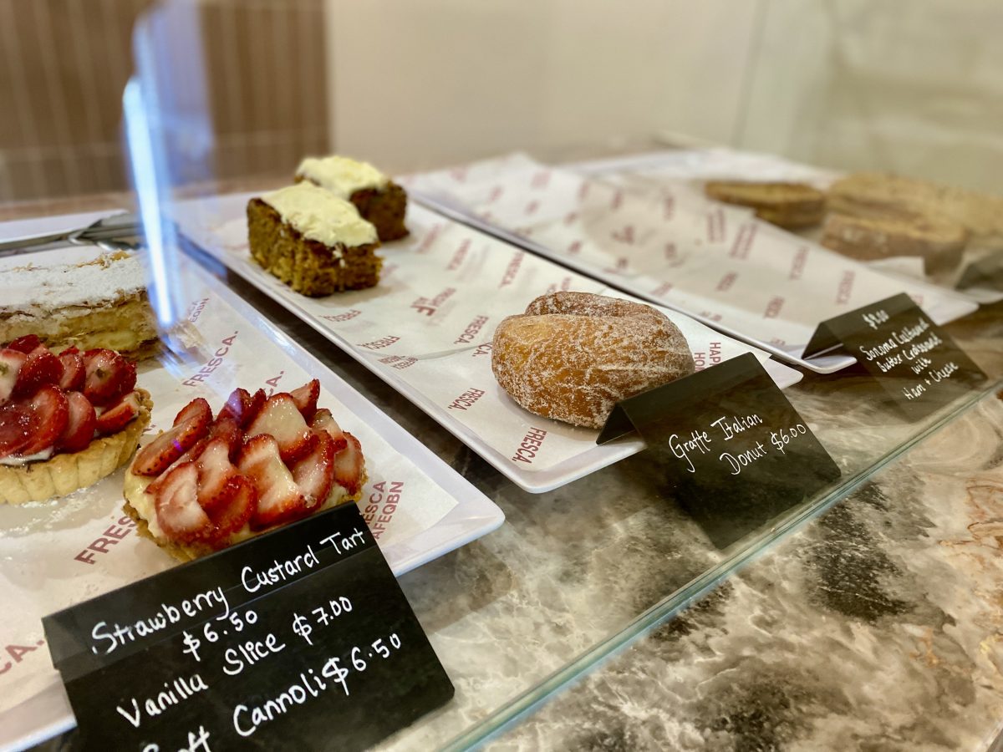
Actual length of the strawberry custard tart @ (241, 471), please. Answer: 10.2 centimeters
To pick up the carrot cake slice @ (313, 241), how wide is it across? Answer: 6.4 centimeters
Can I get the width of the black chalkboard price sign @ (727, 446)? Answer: 10.1 centimeters
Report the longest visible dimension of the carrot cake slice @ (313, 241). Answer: 9.2 centimeters
